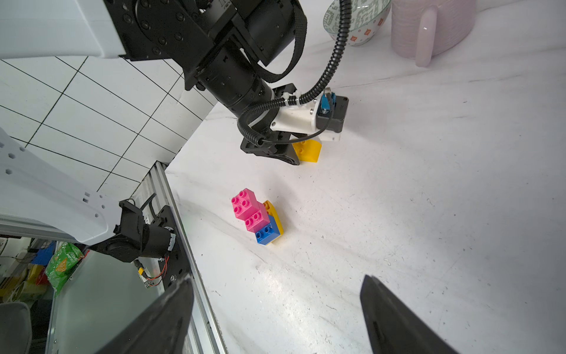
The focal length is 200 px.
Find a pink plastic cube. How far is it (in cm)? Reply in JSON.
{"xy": [244, 202], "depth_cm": 28.8}
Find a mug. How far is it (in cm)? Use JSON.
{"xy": [431, 25], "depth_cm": 24.6}
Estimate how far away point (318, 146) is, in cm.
34.8
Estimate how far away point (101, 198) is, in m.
0.329
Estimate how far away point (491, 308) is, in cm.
18.5
